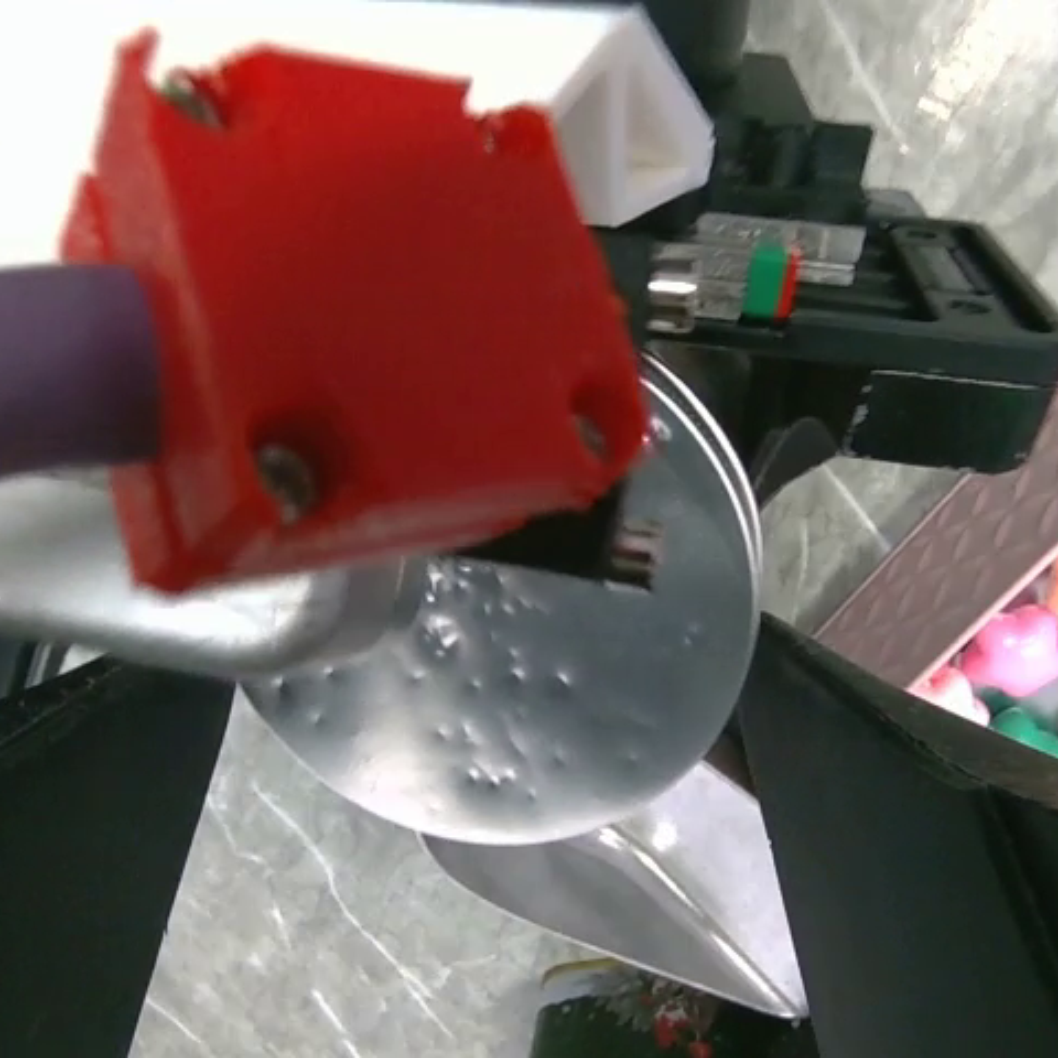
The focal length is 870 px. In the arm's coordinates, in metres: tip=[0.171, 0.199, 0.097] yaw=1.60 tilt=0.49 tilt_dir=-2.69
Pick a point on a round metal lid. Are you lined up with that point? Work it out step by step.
Round metal lid: at (538, 704)
Where the gripper would land: (477, 632)
Offset right in the image ≈ 0.014 m
Offset up in the image ≈ 0.002 m
Image right, in the arm's axes = (cos(yaw), sin(yaw)) = (cos(1.60), sin(1.60)) = (-0.029, 1.000)
Image up, in the arm's axes = (-sin(yaw), cos(yaw)) = (-1.000, -0.029)
Move = offset right × image right + offset up × image up = 0.014 × (-0.029, 1.000) + 0.002 × (-1.000, -0.029) = (-0.002, 0.014) m
New position = tip + move = (0.171, 0.199) + (-0.002, 0.014) = (0.169, 0.213) m
Length of the move = √((-0.002)² + 0.014²) = 0.014 m
Lined up (within 0.02 m)? 0.014 < 0.02, so yes
